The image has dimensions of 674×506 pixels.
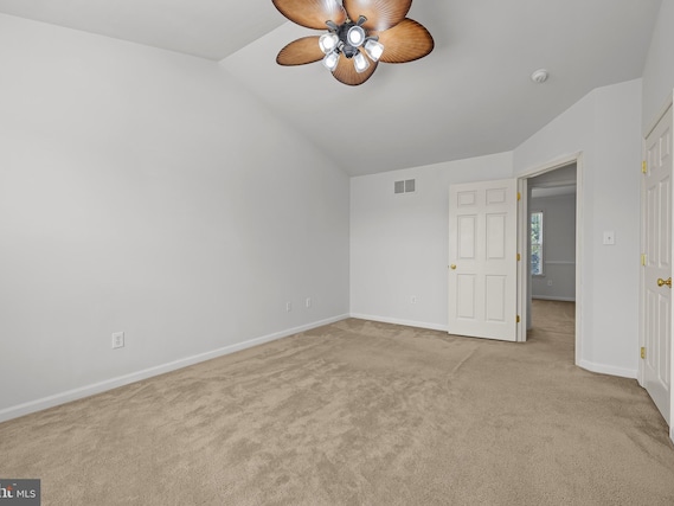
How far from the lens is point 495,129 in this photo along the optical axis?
3875mm

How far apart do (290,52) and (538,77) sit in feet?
7.06

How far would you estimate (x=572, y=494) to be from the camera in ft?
5.23

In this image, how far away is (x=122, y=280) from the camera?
2.93 meters

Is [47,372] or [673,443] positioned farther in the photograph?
[47,372]

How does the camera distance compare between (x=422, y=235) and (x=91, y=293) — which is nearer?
(x=91, y=293)

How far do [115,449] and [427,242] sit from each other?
410cm

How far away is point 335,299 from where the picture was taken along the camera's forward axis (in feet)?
17.5

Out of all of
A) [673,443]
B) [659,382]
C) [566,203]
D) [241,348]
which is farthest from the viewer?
[566,203]

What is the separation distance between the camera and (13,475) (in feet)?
5.86

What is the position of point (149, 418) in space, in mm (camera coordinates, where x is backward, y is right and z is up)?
(-2359, -1284, -1137)

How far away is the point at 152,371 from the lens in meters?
3.12

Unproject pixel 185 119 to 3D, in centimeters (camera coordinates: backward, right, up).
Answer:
(-333, -147, 129)

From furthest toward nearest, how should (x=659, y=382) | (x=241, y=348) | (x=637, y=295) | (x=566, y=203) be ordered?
1. (x=566, y=203)
2. (x=241, y=348)
3. (x=637, y=295)
4. (x=659, y=382)

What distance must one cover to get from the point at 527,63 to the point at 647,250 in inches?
70.2

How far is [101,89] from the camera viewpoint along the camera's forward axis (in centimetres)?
276

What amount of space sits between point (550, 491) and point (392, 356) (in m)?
2.11

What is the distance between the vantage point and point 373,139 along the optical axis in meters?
4.42

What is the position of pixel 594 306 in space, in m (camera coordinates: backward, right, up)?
(-3.09, 2.31, -0.48)

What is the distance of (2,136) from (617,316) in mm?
4952

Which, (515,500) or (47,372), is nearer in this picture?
(515,500)

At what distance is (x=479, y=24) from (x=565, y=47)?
0.72 meters

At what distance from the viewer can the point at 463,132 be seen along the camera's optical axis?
4.01 metres
